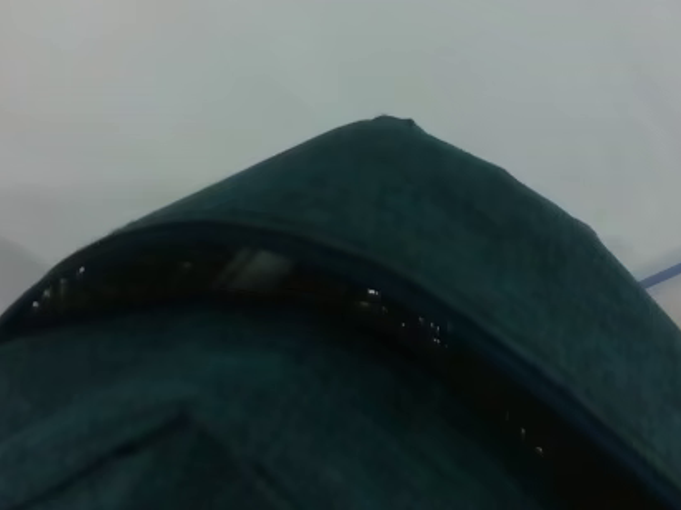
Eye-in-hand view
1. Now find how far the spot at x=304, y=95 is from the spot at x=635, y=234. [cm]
Approximately 19.6 cm
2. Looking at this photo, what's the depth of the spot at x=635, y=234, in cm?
Approximately 51.7 cm
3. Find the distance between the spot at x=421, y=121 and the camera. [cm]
Approximately 46.2 cm
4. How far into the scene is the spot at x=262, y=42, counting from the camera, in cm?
Approximately 42.5 cm
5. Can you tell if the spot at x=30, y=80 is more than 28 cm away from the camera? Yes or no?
Yes
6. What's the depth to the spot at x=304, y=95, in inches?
Approximately 16.8 in
